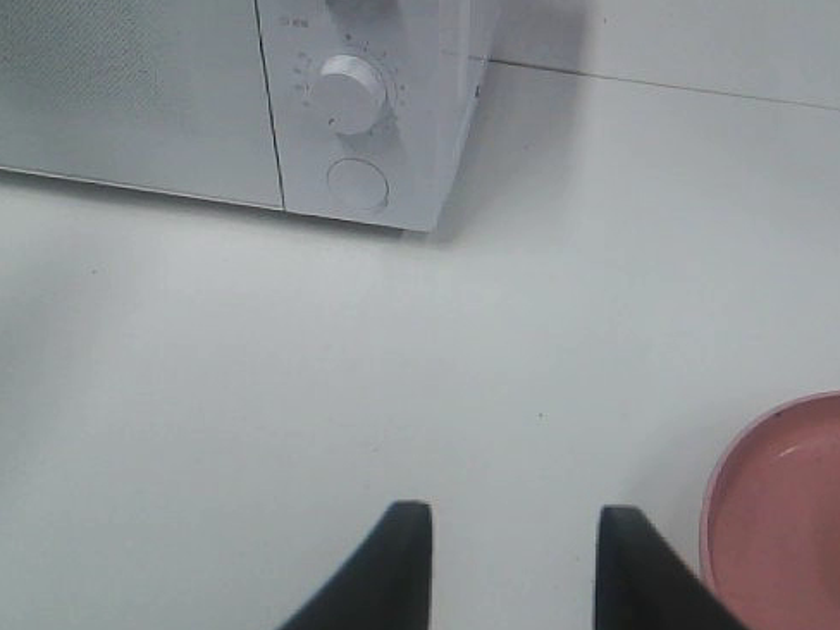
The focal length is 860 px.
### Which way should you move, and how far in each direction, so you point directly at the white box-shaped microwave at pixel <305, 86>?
Left by 10.5cm; up by 3.5cm

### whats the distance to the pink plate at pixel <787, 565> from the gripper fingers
About 29.8cm

